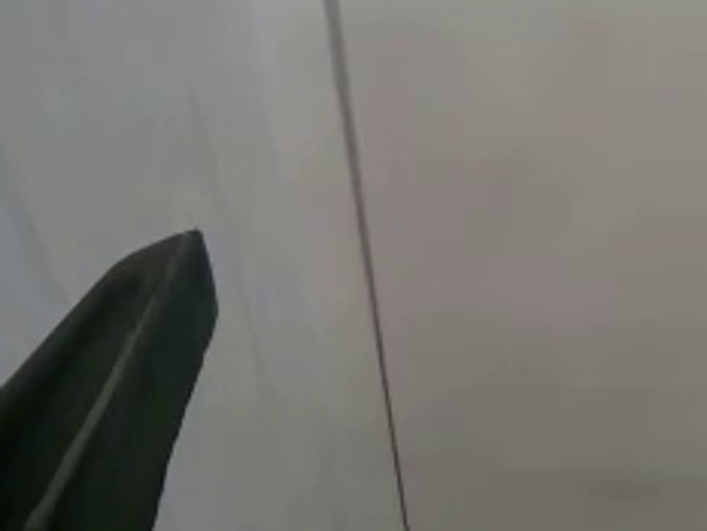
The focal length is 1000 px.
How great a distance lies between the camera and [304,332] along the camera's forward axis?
515 mm

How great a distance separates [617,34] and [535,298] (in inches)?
6.08

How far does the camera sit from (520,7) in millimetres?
399

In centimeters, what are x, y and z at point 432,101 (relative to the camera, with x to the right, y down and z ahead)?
(3.6, -7.1, 43.4)

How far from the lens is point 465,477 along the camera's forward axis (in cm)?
61.2

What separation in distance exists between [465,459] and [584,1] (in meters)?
0.31

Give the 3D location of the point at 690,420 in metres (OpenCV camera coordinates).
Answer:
(0.198, 0.091, 0.554)

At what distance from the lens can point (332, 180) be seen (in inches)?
18.49

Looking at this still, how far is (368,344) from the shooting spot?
0.54m

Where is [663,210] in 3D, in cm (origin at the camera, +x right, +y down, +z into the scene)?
(14.9, -2.6, 45.8)

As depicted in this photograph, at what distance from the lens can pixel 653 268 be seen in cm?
48.1

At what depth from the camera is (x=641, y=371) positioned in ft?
1.74

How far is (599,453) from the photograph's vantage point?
582 millimetres

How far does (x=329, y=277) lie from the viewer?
20.13 inches

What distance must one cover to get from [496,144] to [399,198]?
0.06 meters
